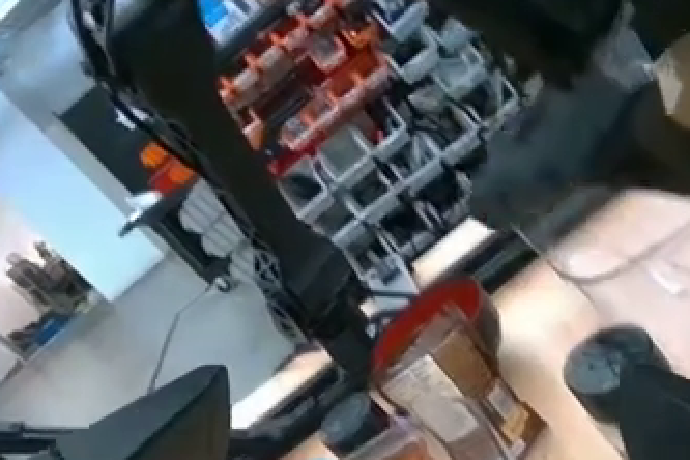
1. Quick check: fingertips to the lid seen at (357, 419), along the approach axis, how far?
about 28.2 centimeters
2. Is the gripper to the left of the lid seen at (357, 419) in the image?
nope
